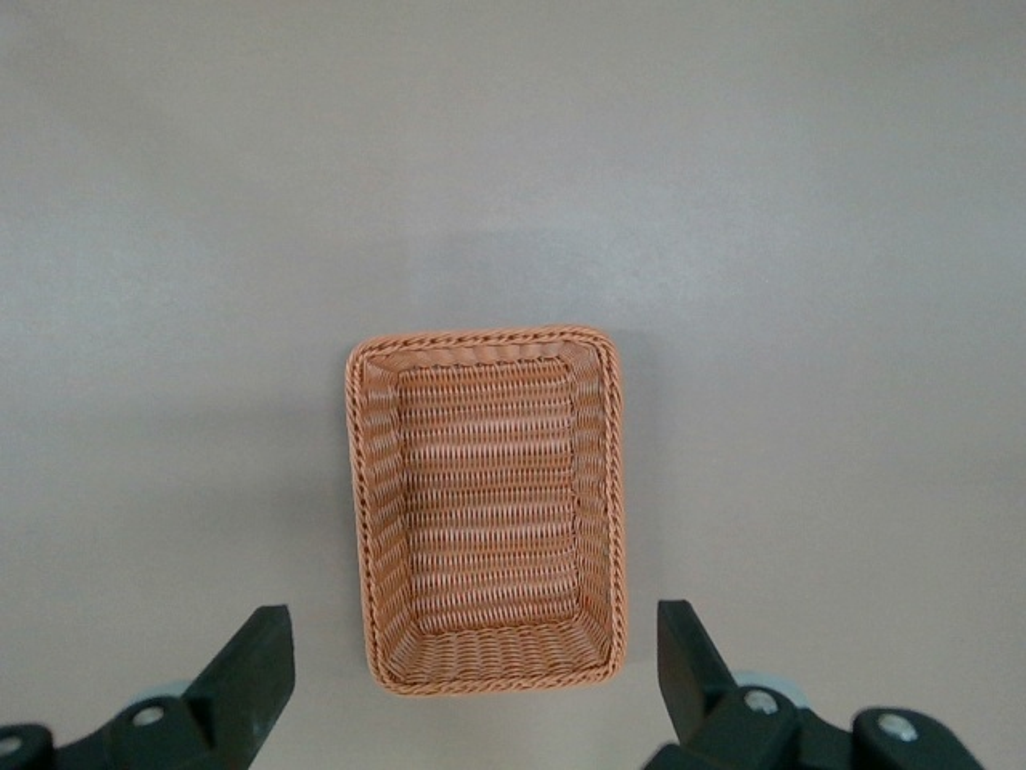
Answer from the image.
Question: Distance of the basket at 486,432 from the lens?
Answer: 616 mm.

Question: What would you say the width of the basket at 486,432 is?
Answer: 242 mm.

